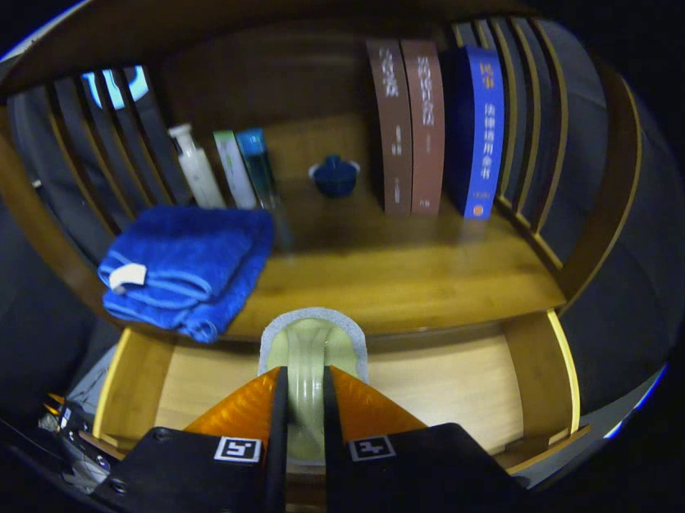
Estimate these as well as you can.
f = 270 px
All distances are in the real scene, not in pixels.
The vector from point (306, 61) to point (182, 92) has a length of 0.228 m.
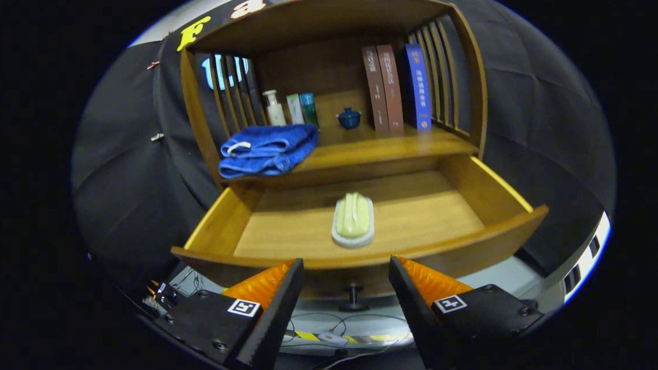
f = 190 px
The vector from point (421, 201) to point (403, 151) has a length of 0.130 m.
